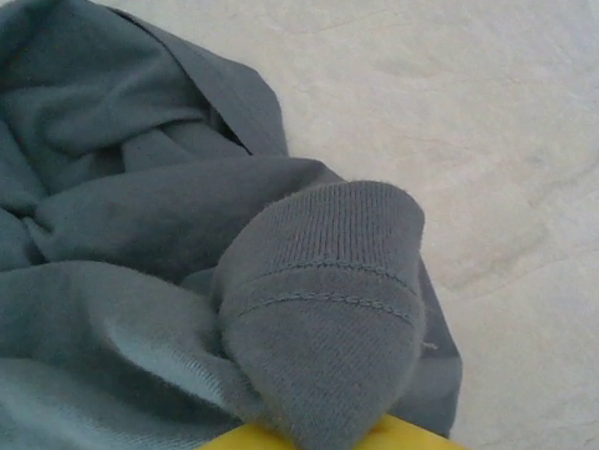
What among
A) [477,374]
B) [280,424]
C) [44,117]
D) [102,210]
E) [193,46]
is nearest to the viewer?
[280,424]

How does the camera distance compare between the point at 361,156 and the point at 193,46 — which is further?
the point at 361,156

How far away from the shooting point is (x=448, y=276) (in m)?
0.320

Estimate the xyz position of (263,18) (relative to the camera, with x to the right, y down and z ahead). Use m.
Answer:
(-0.023, -0.133, 0.321)

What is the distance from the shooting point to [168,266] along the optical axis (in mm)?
230

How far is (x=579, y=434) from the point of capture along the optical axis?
1.060 ft

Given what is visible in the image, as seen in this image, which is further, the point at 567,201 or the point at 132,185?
the point at 567,201

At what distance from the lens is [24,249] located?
0.233m

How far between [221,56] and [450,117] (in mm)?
159

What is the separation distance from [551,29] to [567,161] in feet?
0.342

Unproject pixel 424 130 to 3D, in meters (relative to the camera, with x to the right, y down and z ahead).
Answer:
(0.085, -0.065, 0.333)

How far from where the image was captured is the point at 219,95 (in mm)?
269

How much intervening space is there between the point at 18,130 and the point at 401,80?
233 mm

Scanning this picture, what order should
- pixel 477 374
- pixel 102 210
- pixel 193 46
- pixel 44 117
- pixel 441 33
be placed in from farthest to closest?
1. pixel 441 33
2. pixel 477 374
3. pixel 193 46
4. pixel 44 117
5. pixel 102 210

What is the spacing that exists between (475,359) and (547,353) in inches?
2.25

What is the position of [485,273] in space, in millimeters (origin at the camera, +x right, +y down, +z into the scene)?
(127, 33, 326)

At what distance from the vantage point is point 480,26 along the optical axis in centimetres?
35.6

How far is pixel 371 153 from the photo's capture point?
322mm

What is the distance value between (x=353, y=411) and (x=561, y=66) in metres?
0.383

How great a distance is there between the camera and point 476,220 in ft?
1.087

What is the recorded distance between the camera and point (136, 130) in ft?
0.838

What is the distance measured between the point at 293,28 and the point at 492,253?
202 mm

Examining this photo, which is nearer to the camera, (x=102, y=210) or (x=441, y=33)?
(x=102, y=210)
